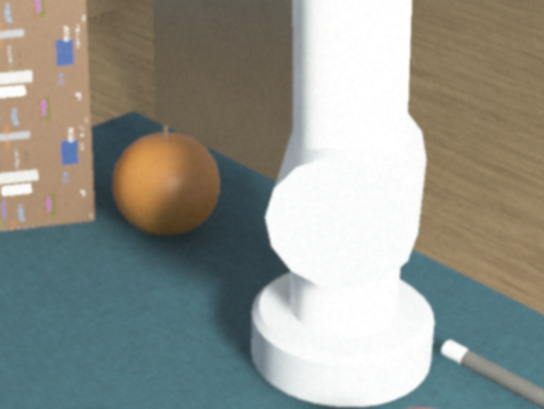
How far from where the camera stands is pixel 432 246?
103.10 inches

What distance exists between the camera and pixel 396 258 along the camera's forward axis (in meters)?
0.767

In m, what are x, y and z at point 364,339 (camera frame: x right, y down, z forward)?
(0.051, 0.074, 0.809)

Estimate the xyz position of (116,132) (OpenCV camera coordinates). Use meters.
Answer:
(-0.120, -0.056, 1.111)

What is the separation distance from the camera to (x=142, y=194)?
93.6 cm

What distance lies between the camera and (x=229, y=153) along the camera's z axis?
2.728 m

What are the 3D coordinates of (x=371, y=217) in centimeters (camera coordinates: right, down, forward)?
(5.1, 0.7, 75.8)

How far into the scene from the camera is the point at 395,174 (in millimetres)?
751

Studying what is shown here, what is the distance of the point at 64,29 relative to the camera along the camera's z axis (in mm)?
916

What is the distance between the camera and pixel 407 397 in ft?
2.697

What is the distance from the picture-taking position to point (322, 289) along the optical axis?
0.799 m

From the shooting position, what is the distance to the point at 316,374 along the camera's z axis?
79.9 centimetres
